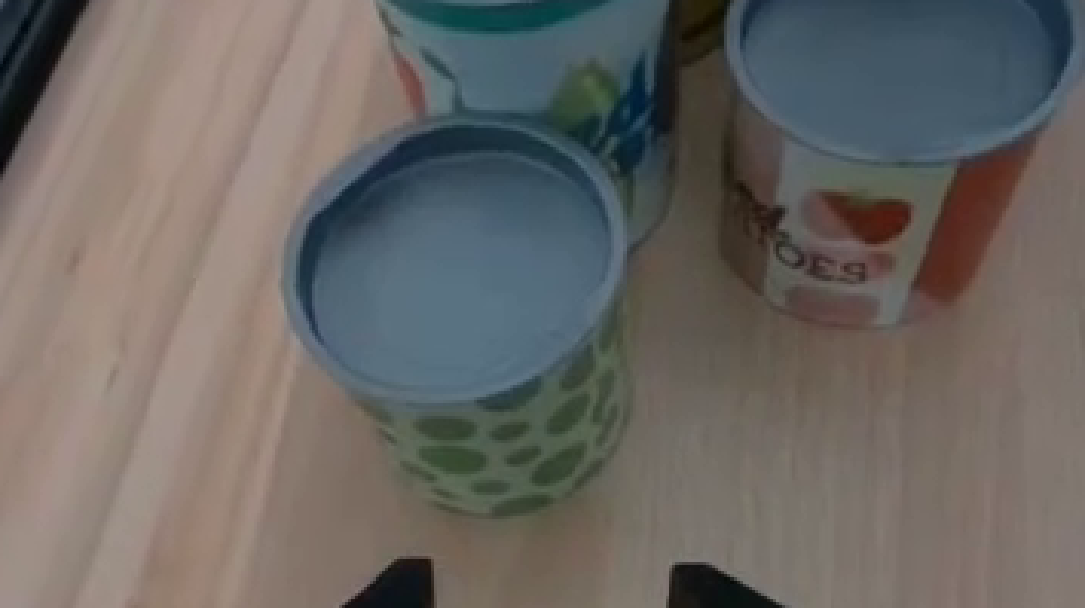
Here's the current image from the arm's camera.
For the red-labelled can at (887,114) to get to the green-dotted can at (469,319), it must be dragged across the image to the left.
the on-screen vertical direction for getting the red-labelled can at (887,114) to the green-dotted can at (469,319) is down
